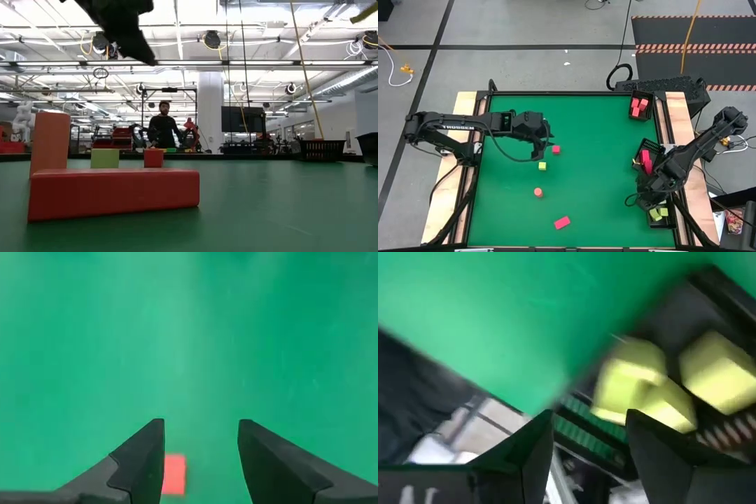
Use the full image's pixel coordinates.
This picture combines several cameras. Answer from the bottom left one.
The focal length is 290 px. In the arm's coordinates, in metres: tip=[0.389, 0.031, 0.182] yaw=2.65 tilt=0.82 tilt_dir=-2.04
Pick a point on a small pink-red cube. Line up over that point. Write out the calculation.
Small pink-red cube: pixel (173, 475)
Going straight down, the gripper lands at: (192, 495)
Gap right in the picture ≈ -0.016 m
Gap up in the picture ≈ 0.013 m
Picture right, in the arm's axes = (cos(yaw), sin(yaw)) = (cos(2.65), sin(2.65)) = (-0.882, 0.472)
Picture up, in the arm's axes = (-sin(yaw), cos(yaw)) = (-0.472, -0.882)
Move = gap right × picture right + gap up × picture up = -0.016 × (-0.882, 0.472) + 0.013 × (-0.472, -0.882) = (0.008, -0.019) m
Target = tip + move = (0.389, 0.031) + (0.008, -0.019) = (0.397, 0.012) m
Length of the move = √(0.008² + (-0.019)²) = 0.021 m
Already lined up (within 0.02 m)? 0.021 ≥ 0.02, so no
